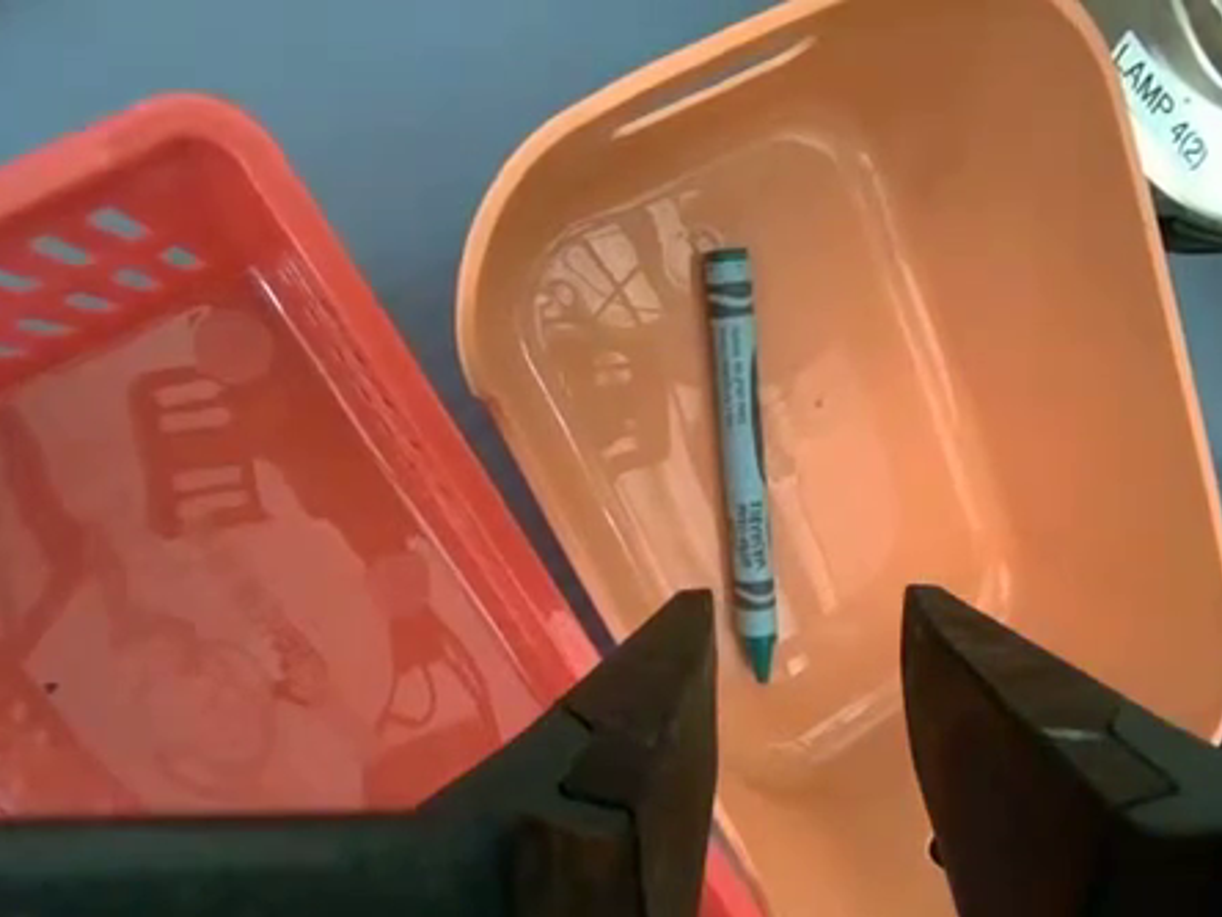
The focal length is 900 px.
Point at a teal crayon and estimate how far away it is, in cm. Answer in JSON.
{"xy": [727, 262], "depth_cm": 17.0}
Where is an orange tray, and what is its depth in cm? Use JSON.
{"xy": [879, 139], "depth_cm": 17.2}
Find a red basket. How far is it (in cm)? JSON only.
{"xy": [207, 607], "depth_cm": 15.8}
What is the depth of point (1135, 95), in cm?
16.3
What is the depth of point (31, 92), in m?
0.133
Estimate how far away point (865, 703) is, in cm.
21.2
